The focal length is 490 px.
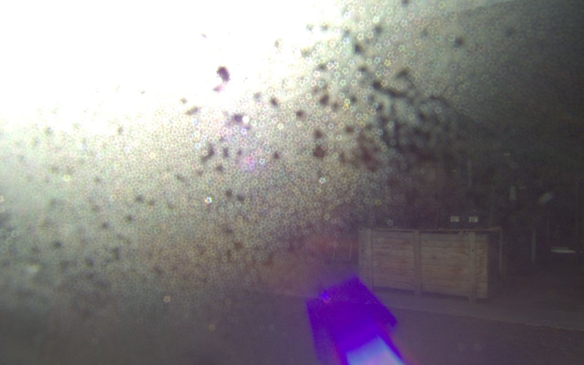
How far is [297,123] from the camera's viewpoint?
777 inches

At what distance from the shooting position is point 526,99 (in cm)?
1540

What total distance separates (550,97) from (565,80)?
1.50 m

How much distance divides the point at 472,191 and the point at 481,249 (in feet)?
11.5

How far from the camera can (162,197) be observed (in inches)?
459

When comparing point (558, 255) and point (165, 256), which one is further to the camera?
point (558, 255)

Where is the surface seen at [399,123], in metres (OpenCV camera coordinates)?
(4.07, -2.16, 18.79)

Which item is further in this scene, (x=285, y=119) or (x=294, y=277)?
(x=285, y=119)

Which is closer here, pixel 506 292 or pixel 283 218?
pixel 506 292

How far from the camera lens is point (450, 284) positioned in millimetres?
7288

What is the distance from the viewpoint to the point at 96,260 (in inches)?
425

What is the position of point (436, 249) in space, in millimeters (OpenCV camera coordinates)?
(2154, 959, 7364)

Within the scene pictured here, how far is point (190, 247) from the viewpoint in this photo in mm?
11187

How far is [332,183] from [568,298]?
16.2m

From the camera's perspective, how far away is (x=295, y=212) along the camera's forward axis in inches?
561

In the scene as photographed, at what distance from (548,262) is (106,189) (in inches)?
417

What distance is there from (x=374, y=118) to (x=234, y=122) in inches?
219

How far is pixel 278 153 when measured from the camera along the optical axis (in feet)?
83.0

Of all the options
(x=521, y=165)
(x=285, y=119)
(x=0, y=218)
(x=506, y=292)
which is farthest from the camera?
(x=285, y=119)

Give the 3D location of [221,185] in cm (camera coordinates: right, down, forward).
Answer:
(-396, 15, 2718)

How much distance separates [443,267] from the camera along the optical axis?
24.0 ft

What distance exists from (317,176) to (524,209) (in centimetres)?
1303

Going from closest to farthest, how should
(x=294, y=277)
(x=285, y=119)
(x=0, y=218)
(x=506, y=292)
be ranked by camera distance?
(x=506, y=292) → (x=294, y=277) → (x=0, y=218) → (x=285, y=119)
